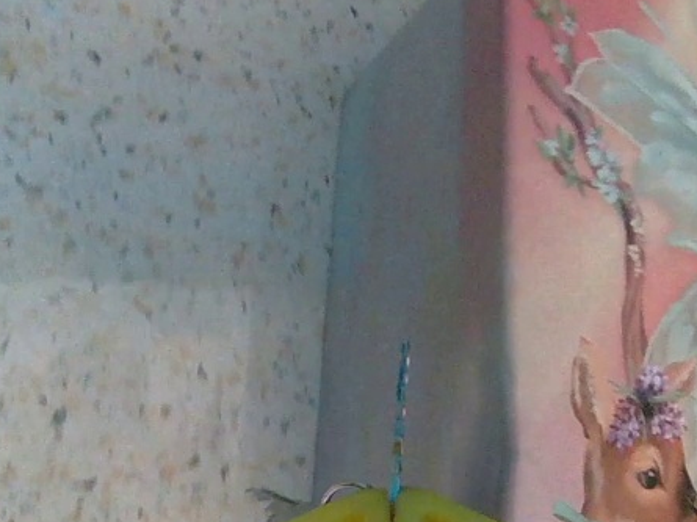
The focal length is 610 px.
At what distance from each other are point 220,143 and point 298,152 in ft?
0.072

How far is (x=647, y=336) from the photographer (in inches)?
3.98

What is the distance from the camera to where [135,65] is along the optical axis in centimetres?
16.3

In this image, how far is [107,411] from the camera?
144 millimetres

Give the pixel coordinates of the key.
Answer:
(400,419)

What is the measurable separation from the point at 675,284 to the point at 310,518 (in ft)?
0.247

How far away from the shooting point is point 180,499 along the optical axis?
14.6 centimetres

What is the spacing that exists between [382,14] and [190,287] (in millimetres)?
106

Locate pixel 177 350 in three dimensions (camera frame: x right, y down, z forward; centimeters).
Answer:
(-4.2, 2.2, 15.3)

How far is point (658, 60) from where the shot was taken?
0.116 meters

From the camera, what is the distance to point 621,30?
0.377ft

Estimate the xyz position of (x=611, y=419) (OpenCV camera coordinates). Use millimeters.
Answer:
(43, 26, 95)

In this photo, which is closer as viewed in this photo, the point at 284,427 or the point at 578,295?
the point at 578,295

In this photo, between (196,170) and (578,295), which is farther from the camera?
(196,170)

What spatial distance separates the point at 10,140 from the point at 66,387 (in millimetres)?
59

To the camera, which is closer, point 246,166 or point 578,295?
point 578,295

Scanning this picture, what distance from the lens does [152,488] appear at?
0.144m

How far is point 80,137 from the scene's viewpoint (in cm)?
15.5
